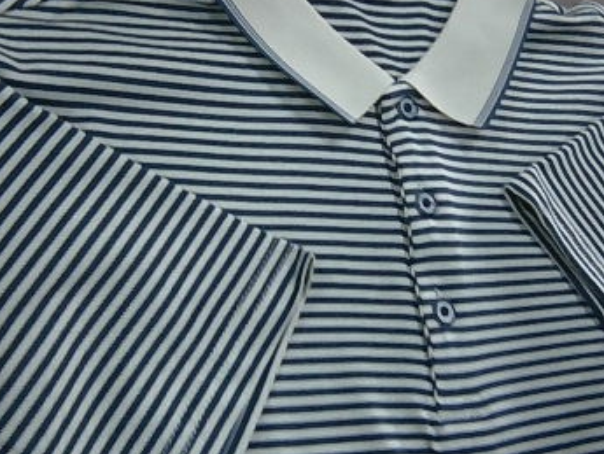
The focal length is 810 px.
farthest of pixel (139, 113) and pixel (387, 46): pixel (387, 46)
